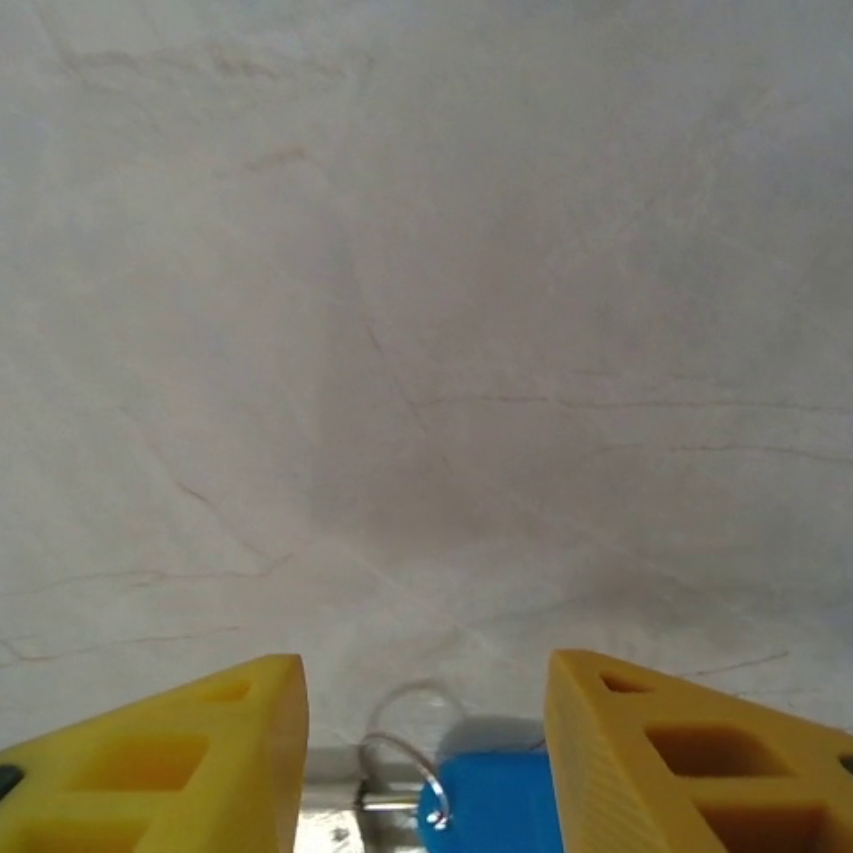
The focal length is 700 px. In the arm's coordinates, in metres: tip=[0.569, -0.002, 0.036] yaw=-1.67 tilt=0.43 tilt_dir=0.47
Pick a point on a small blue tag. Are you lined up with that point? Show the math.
Small blue tag: pixel (496, 809)
Where the gripper would land: (451, 637)
Offset right in the image ≈ 0.007 m
Offset up in the image ≈ -0.024 m
Image right, in the arm's axes = (cos(yaw), sin(yaw)) = (cos(-1.67), sin(-1.67)) = (-0.099, -0.995)
Image up, in the arm's axes = (-sin(yaw), cos(yaw)) = (0.995, -0.099)
Move = offset right × image right + offset up × image up = 0.007 × (-0.099, -0.995) + (-0.024) × (0.995, -0.099) = (-0.025, -0.005) m
New position = tip + move = (0.569, -0.002) + (-0.025, -0.005) = (0.544, -0.007) m
Length of the move = √((-0.025)² + (-0.005)²) = 0.025 m
Lined up (within 0.02 m)? 0.025 ≥ 0.02, so no
